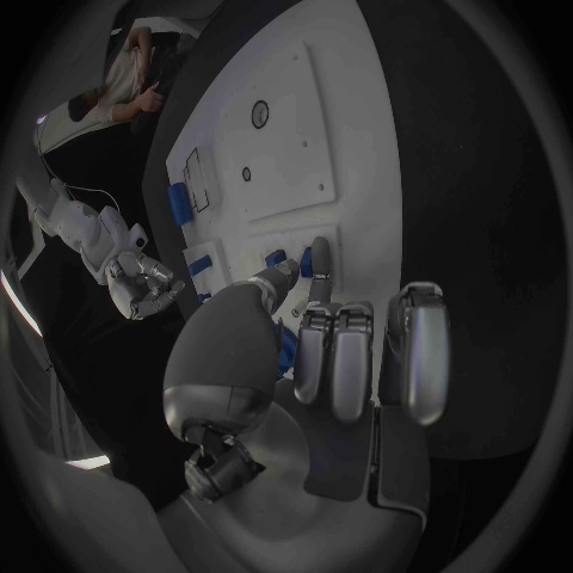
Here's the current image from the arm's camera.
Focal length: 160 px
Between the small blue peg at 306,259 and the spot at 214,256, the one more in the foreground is the small blue peg at 306,259.
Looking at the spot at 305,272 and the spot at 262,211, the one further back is the spot at 262,211.
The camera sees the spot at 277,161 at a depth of 0.126m.
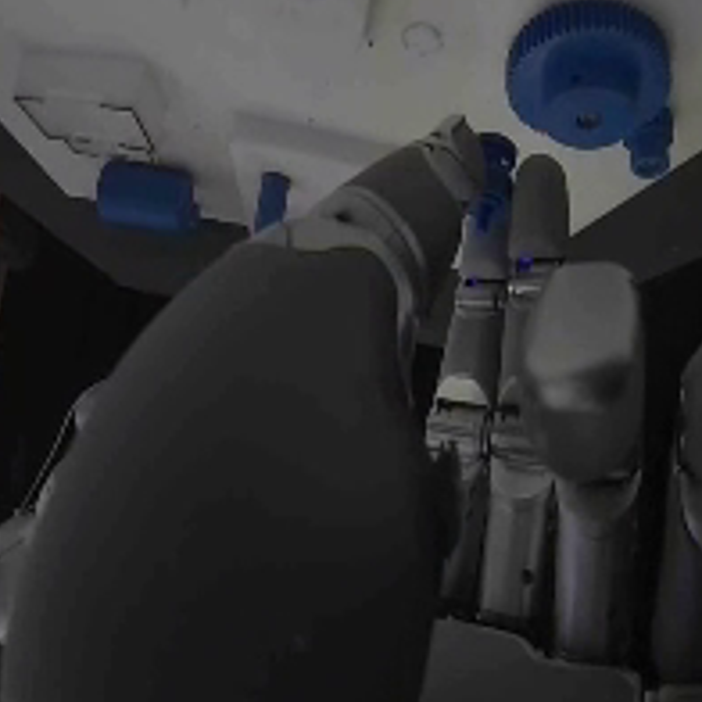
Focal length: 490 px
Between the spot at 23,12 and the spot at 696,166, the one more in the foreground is the spot at 23,12.
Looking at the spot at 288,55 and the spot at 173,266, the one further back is the spot at 173,266.
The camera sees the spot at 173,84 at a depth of 0.210m.
